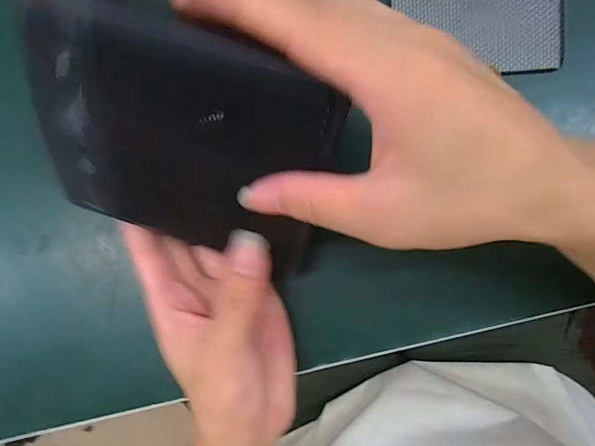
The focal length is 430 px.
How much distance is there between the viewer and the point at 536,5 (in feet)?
0.952

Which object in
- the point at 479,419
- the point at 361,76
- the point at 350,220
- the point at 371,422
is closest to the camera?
the point at 361,76

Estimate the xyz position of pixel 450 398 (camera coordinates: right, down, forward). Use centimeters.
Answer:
(14.7, 17.0, 39.7)

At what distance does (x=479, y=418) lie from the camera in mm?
372

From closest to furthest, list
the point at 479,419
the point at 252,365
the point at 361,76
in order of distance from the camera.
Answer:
the point at 361,76
the point at 252,365
the point at 479,419

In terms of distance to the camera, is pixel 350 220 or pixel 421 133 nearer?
pixel 421 133

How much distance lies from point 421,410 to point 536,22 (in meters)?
0.333

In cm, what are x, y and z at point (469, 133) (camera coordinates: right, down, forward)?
(5.8, -2.9, 14.6)

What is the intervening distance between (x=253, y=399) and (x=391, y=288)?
0.145 meters

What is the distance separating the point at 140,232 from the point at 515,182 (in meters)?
0.203

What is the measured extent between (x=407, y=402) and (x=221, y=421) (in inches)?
9.84

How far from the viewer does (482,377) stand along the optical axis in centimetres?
42.8

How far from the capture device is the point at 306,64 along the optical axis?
0.472 ft

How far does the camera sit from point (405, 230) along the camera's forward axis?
0.536ft

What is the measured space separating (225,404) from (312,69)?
6.72 inches

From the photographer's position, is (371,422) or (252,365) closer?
(252,365)

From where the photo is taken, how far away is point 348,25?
142 mm

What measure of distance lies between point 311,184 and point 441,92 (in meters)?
0.060

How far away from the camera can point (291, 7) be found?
0.142 metres

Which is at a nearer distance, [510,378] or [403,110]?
[403,110]

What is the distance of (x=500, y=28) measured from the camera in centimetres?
29.5

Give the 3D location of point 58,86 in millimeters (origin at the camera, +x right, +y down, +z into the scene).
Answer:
(-105, -59, 193)

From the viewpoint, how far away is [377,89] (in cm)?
14.3
